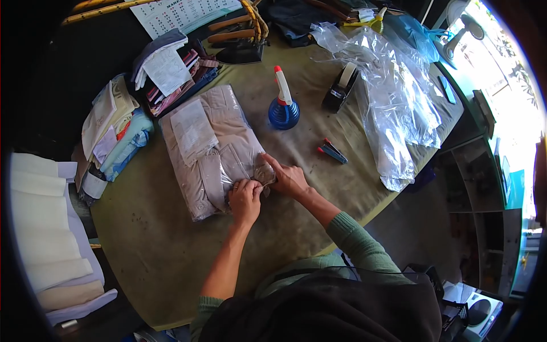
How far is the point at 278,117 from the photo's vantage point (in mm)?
441

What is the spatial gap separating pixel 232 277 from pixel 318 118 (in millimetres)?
480

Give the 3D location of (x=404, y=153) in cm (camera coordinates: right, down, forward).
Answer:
(39.7, -8.9, 45.1)

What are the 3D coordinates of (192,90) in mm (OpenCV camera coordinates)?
(-304, -316, 495)

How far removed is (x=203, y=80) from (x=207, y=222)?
46.3 centimetres

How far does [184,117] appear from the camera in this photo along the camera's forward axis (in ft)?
1.375

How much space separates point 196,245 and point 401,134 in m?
0.733

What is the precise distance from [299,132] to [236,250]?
35.9 cm

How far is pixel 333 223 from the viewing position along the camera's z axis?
1.190 ft

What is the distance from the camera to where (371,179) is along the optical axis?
0.471m

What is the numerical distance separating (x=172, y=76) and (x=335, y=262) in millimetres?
725

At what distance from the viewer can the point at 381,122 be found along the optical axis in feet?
1.514

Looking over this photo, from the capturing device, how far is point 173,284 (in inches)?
16.80

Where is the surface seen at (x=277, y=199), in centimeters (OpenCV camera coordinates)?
(-0.7, 4.9, 47.9)

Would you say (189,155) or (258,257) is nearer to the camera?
(189,155)

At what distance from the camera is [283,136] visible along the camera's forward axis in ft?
1.617

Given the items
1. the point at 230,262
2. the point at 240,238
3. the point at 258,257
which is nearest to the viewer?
the point at 230,262

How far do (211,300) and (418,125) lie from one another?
0.757 m

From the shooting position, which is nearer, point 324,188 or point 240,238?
point 240,238

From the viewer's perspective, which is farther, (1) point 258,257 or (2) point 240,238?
(1) point 258,257

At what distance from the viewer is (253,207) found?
395mm

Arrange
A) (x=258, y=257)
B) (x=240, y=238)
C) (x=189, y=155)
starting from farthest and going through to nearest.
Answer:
(x=258, y=257) → (x=189, y=155) → (x=240, y=238)

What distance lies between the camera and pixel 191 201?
1.335ft
